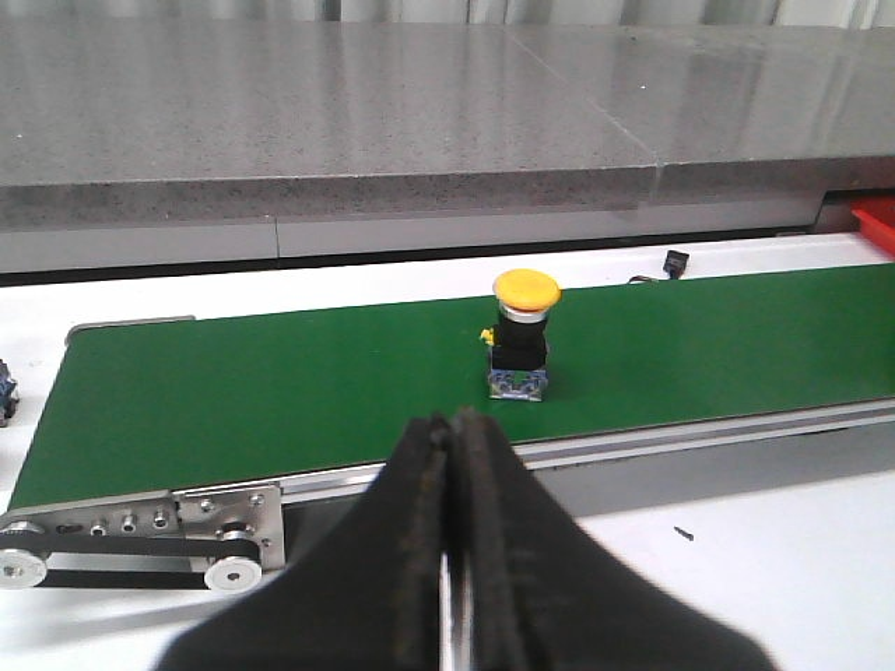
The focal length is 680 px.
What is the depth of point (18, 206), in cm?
56.8
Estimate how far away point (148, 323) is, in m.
0.460
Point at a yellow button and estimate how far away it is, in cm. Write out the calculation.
Position in the image: (526, 290)
Edges: (494, 290), (560, 290)
Span in pixels = 560 - 494 = 66 px
Physical span ≈ 3.7 cm
Depth = focal length * physical span / span in pixels = 680 * 3.7 / 66 = 38.1 cm
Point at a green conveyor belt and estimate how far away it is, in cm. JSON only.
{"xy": [160, 406], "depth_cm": 39.5}
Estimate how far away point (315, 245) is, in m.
0.658
